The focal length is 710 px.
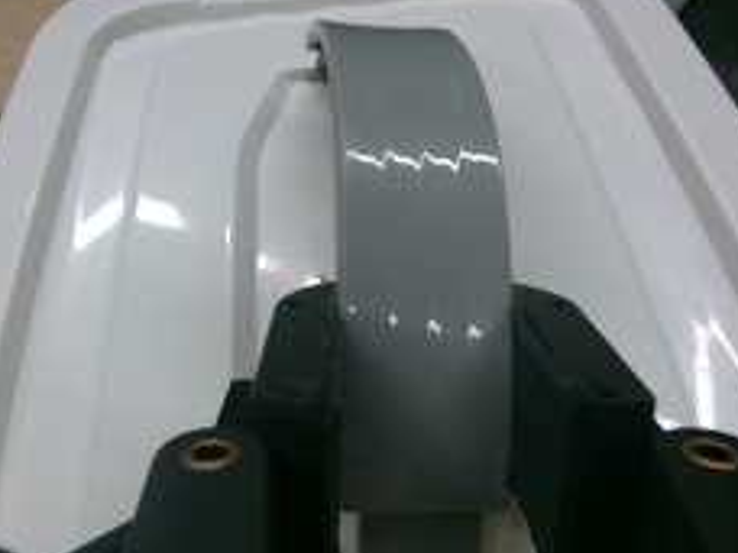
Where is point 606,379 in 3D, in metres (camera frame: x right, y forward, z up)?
(0.024, 0.072, -0.011)

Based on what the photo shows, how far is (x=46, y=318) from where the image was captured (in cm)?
14.9

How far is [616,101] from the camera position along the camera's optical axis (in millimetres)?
171

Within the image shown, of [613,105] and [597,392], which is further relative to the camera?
[613,105]

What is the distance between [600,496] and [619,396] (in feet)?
0.035

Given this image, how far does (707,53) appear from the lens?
64.36 inches

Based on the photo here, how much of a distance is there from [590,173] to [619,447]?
0.100 meters

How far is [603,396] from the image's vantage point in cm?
7.0

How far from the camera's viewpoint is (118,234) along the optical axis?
15.8 centimetres

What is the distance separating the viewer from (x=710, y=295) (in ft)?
0.405

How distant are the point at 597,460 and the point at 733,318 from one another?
0.063 metres

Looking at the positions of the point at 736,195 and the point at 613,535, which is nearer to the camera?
the point at 613,535

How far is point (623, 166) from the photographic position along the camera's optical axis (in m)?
0.157

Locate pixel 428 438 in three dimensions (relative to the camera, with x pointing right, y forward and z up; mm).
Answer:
(7, 86, -20)

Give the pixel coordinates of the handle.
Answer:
[409,276]

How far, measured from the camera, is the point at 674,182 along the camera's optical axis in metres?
0.150

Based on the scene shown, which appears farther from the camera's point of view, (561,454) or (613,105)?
(613,105)
